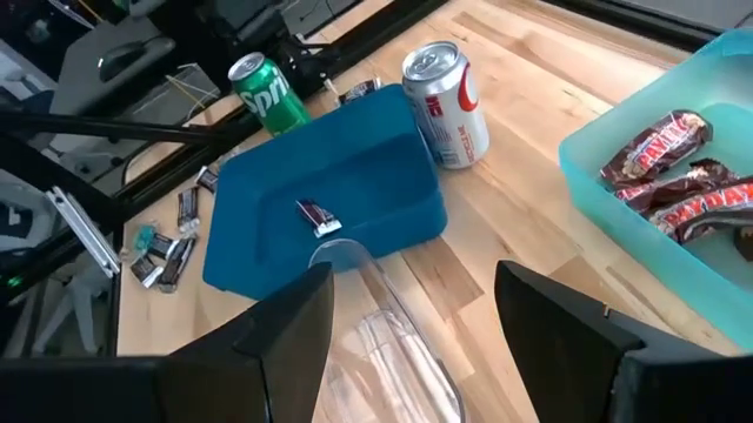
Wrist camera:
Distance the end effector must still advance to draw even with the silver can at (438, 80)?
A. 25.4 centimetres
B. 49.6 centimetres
A.
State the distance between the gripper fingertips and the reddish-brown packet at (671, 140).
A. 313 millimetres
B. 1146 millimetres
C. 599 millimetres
A.
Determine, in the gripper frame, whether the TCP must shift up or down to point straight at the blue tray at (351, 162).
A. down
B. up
A.
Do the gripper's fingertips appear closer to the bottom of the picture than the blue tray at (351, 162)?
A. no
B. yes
B.
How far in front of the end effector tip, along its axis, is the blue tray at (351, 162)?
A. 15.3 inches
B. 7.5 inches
A.
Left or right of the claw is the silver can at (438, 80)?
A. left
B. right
B.
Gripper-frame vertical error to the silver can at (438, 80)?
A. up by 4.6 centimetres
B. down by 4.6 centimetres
A.
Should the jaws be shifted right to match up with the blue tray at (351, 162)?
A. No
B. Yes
A.
